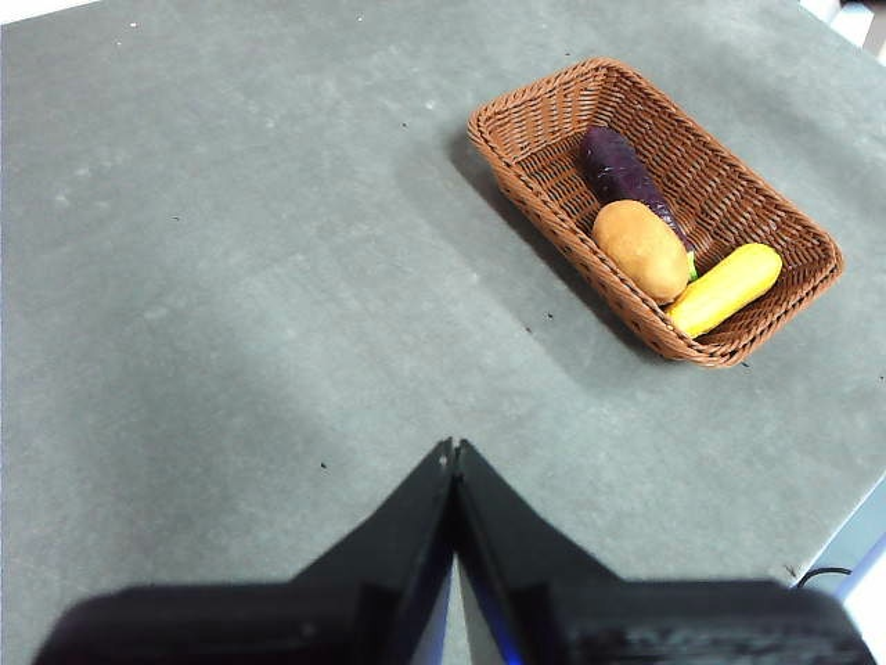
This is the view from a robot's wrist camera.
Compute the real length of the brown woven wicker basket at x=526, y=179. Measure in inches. Around 11.5 in, longest side.
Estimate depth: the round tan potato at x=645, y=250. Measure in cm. I'd estimate 48.9 cm.
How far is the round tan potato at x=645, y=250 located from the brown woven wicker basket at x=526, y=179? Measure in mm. That's roughly 109 mm.
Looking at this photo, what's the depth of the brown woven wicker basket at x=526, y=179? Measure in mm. About 502 mm from the camera.
